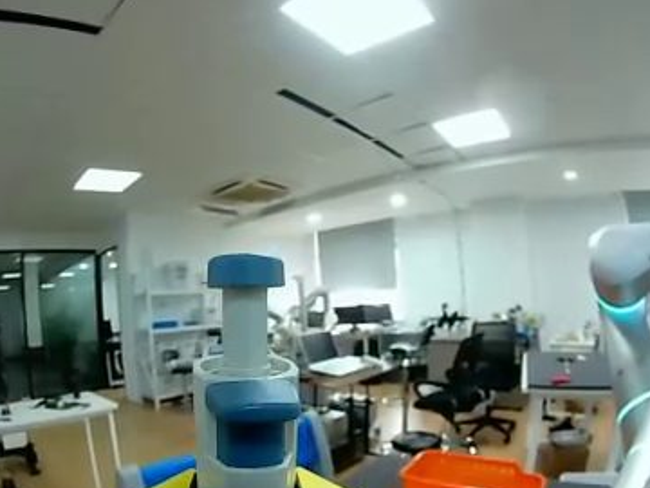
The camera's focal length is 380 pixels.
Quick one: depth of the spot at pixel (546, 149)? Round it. About 11 feet from the camera.
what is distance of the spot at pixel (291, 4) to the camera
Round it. I'd estimate 5 feet.
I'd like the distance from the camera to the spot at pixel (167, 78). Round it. About 7 feet.
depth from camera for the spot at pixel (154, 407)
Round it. 13 feet.
